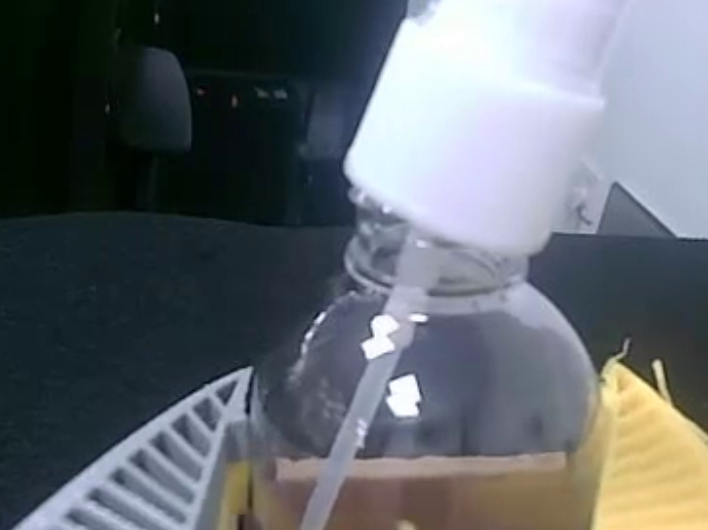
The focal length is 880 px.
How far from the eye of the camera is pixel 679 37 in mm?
1165

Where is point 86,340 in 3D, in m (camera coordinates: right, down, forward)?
(-0.071, 0.020, 0.240)

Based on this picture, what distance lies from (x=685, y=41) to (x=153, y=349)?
3.543 ft

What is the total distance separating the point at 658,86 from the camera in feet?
3.986

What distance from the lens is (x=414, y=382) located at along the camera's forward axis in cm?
9.9

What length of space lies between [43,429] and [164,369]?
0.119ft

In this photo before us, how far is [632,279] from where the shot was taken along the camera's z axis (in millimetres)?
319

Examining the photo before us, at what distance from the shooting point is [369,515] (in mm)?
98

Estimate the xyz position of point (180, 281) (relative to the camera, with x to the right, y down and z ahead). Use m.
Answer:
(-0.053, 0.005, 0.273)

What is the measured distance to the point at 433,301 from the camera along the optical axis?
0.329ft

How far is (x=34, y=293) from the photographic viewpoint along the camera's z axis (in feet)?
0.837

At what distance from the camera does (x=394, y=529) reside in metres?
0.098

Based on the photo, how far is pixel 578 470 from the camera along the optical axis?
0.103m

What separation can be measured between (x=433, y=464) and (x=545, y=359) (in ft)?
0.062

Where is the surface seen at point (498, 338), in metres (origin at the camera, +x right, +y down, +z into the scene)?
(0.016, 0.008, 0.102)

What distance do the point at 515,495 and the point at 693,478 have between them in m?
0.020

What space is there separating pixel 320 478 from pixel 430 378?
0.64 inches
